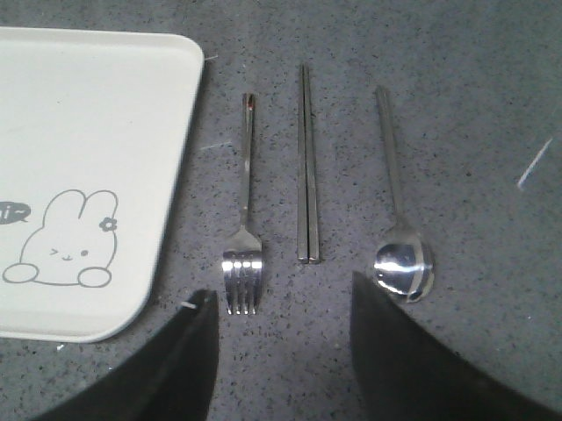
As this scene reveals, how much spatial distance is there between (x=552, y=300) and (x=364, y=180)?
136mm

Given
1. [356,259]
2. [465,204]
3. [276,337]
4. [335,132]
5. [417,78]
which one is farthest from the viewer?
[417,78]

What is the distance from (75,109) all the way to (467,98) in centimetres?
31.6

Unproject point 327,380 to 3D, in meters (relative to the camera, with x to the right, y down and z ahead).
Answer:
(0.027, 0.099, 0.238)

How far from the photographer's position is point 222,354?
0.25 meters

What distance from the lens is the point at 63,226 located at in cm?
28.9

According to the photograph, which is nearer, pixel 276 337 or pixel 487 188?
pixel 276 337

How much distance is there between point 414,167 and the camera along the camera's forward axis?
31.6cm

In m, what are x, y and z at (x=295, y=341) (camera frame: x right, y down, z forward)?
(0.010, 0.081, 0.249)

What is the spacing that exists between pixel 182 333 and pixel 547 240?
0.904ft

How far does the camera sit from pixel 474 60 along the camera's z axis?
0.38 m

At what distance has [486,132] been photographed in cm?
33.4

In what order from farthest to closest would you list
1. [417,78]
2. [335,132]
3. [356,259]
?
[417,78] → [335,132] → [356,259]

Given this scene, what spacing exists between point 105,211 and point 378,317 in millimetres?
246

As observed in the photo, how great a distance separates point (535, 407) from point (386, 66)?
0.35m

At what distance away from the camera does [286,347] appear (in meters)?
0.25

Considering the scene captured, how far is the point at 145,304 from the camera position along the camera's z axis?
26.2cm

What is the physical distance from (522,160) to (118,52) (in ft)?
1.11

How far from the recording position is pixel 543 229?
0.944ft

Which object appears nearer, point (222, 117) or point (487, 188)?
point (487, 188)

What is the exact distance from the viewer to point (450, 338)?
0.25m

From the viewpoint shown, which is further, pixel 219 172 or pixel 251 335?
pixel 219 172

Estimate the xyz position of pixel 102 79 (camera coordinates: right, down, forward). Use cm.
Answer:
(-14.7, -10.1, 36.5)
